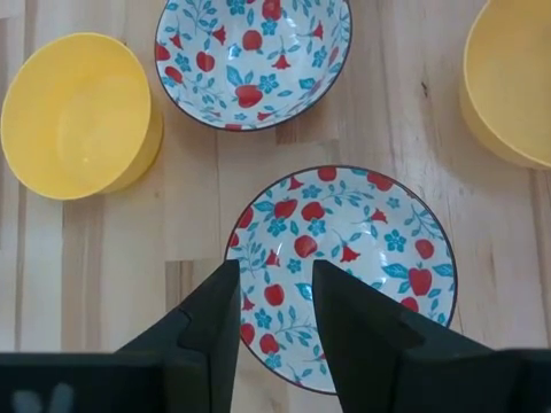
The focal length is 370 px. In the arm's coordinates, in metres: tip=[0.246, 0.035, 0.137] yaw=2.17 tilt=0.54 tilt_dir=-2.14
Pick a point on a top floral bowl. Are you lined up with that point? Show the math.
Top floral bowl: pixel (250, 53)
Going straight down, the gripper lands at: (307, 265)
Offset right in the picture ≈ -0.036 m
Offset up in the picture ≈ 0.152 m
Picture right, in the arm's axes = (cos(yaw), sin(yaw)) = (cos(2.17), sin(2.17)) = (-0.564, 0.826)
Picture up, in the arm's axes = (-sin(yaw), cos(yaw)) = (-0.826, -0.564)
Move = offset right × picture right + offset up × picture up = -0.036 × (-0.564, 0.826) + 0.152 × (-0.826, -0.564) = (-0.105, -0.115) m
Goal = tip + move = (0.246, 0.035) + (-0.105, -0.115) = (0.141, -0.080) m
Length of the move = √((-0.105)² + (-0.115)²) = 0.156 m
Lined up (within 0.02 m)? 0.156 ≥ 0.02, so no
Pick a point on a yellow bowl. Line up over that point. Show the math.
Yellow bowl: pixel (82, 118)
Going straight down, the gripper lands at: (307, 265)
Offset right in the picture ≈ -0.178 m
Offset up in the picture ≈ 0.117 m
Picture right, in the arm's axes = (cos(yaw), sin(yaw)) = (cos(2.17), sin(2.17)) = (-0.564, 0.826)
Picture up, in the arm's axes = (-sin(yaw), cos(yaw)) = (-0.826, -0.564)
Move = offset right × picture right + offset up × picture up = -0.178 × (-0.564, 0.826) + 0.117 × (-0.826, -0.564) = (0.004, -0.213) m
Goal = tip + move = (0.246, 0.035) + (0.004, -0.213) = (0.250, -0.178) m
Length of the move = √(0.004² + (-0.213)²) = 0.213 m
Lined up before the move (within 0.02 m)? 0.213 ≥ 0.02, so no
